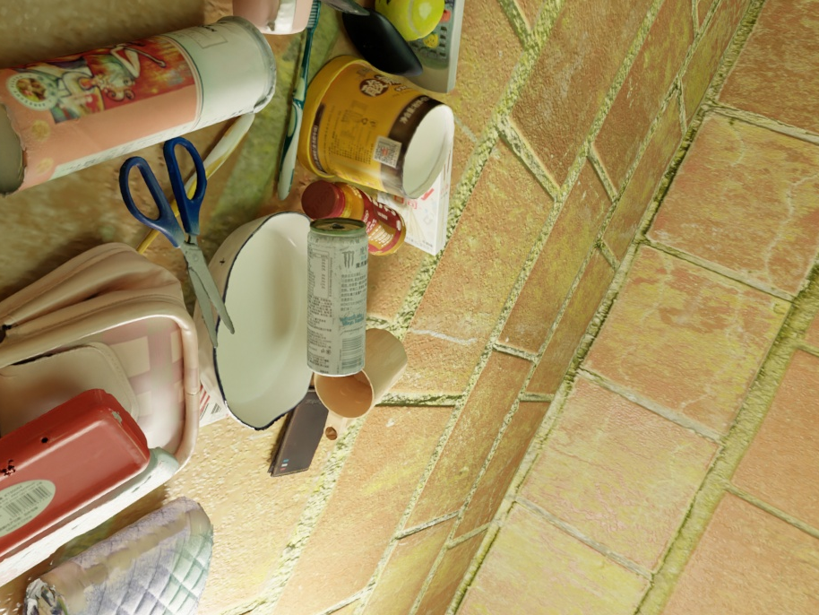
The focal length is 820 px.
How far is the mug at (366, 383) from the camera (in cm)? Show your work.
Endpoints: (324, 427), (407, 356)
True size ≈ 14.0 cm
Size in pixels = √((407 - 324)² + (427 - 356)²) = 109 px
Depth = focal length · true size / size in pixels = 820 · 14.0 / 109 = 105.3 cm
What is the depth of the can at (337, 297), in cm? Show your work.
Endpoints: (338, 217), (336, 377)
True size ≈ 15.4 cm
Size in pixels = √((338 - 336)² + (377 - 217)²) = 160 px
Depth = focal length · true size / size in pixels = 820 · 15.4 / 160 = 78.9 cm
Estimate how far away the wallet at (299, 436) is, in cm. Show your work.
Endpoints: (312, 385), (277, 476)
True size ≈ 12.6 cm
Size in pixels = √((312 - 277)² + (476 - 385)²) = 97 px
Depth = focal length · true size / size in pixels = 820 · 12.6 / 97 = 106.5 cm
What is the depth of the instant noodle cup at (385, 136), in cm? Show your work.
Endpoints: (304, 106), (452, 141)
True size ≈ 14.4 cm
Size in pixels = √((452 - 304)² + (141 - 106)²) = 152 px
Depth = focal length · true size / size in pixels = 820 · 14.4 / 152 = 77.7 cm
